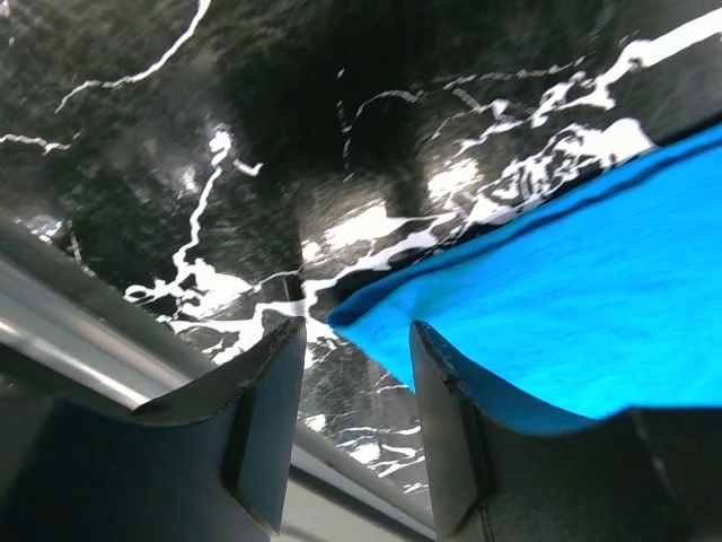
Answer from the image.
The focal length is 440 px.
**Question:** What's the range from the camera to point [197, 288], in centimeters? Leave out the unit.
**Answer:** 14.1

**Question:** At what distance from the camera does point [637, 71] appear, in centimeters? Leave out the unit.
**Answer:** 10.0

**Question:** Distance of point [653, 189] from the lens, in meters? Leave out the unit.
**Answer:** 0.121

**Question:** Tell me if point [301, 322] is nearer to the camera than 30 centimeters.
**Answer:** yes

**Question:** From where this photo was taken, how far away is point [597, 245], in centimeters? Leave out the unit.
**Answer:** 13.5

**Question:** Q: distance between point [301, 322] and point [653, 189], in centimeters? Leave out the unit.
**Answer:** 11.0

